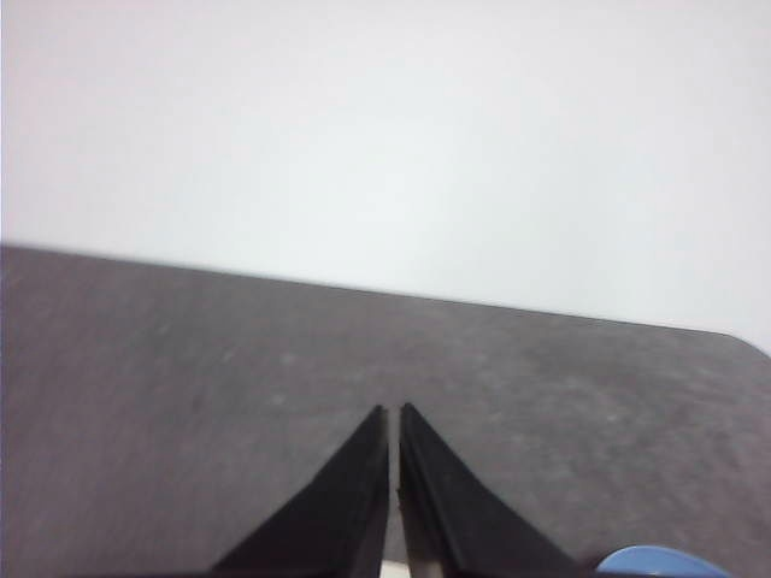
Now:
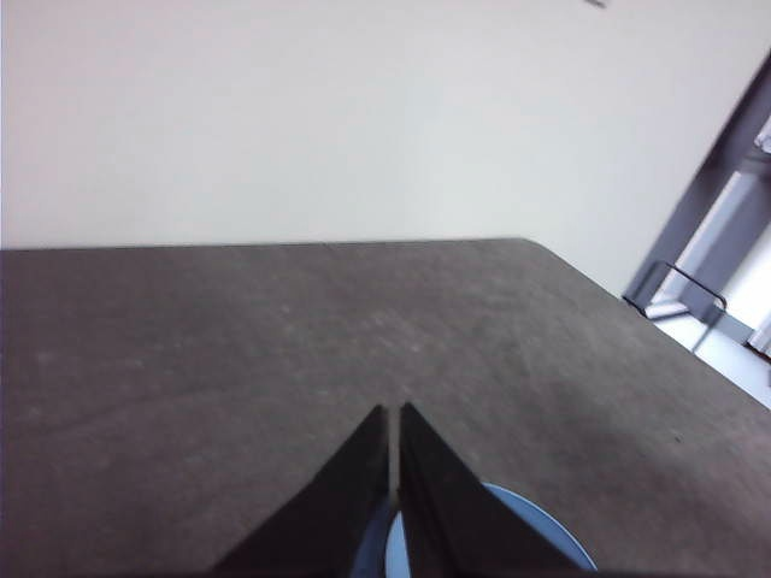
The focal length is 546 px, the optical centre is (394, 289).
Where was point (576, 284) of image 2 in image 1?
out of view
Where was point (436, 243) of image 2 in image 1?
[631, 325]
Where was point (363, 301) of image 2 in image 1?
[555, 365]
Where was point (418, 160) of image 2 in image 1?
[621, 238]
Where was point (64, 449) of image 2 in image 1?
[299, 432]
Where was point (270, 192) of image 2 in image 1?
[475, 253]
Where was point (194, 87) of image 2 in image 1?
[429, 155]
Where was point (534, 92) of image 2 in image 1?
[753, 178]
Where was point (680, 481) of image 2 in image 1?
out of view
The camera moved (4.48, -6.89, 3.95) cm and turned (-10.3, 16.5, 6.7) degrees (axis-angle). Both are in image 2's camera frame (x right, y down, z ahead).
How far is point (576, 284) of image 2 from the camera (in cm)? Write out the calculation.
Match in image 1: out of view, so can't triangulate
Depth by eye ≈ 109.1 cm
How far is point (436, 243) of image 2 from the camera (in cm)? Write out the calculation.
Match in image 1: (631, 325)
Lens distortion: small
Without the rotation = (631, 325) rotated by (10.3, -16.5, -6.7) degrees = (459, 210)
Disparity in y = 210 - 243 = -33 px
Pixels from centre = 210 - 289 = -79 px
Depth = (focal length · move down - pixels from centre · move ahead) / disparity = (546 · (-6.89) - (-79) · 3.95) / (-33) = (-3761.94 - (-312.05)) / (-33) = -3449.89 / (-33) = 104.5 cm
